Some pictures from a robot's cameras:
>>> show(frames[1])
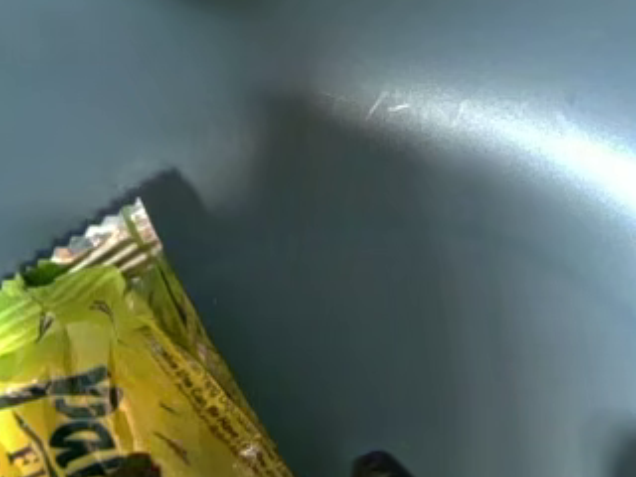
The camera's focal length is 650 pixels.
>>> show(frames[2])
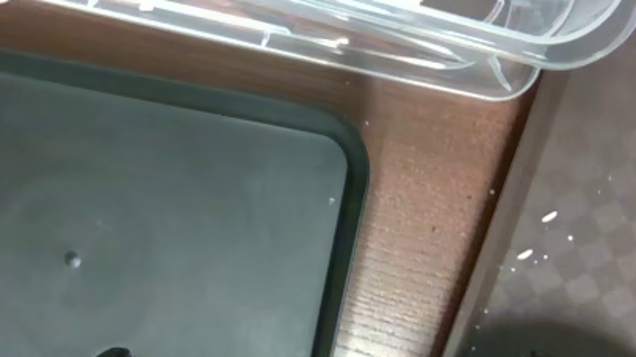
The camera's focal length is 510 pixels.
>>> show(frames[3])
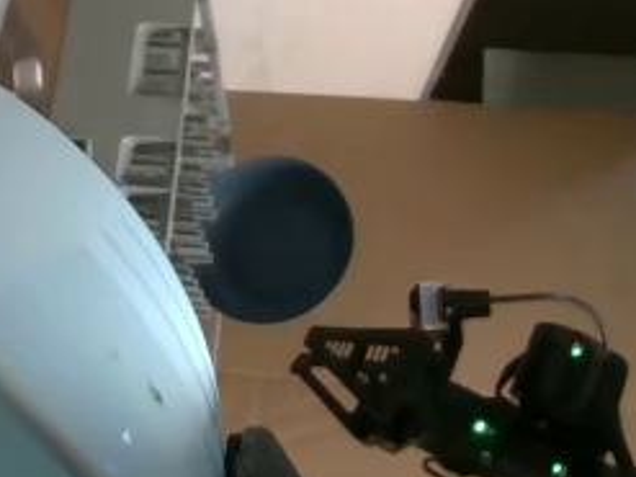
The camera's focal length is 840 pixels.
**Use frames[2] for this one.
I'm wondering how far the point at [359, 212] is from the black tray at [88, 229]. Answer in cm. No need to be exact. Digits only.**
13

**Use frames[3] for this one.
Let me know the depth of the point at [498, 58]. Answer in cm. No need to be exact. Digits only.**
126

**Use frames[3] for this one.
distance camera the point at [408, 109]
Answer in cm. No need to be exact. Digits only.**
123

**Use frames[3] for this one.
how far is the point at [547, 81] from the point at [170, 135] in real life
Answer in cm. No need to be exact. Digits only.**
80

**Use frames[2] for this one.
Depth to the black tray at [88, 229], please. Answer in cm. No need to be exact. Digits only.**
25

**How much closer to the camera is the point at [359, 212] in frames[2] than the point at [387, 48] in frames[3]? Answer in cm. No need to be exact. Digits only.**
82

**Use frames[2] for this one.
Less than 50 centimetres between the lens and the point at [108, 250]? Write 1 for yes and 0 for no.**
1

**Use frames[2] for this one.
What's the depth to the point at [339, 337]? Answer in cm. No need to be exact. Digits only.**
24

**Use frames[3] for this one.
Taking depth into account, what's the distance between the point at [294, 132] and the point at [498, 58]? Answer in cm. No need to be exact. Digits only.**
32

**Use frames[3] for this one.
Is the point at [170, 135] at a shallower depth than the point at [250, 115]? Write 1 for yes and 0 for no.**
1

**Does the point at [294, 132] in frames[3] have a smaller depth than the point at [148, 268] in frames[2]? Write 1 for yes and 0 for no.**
0

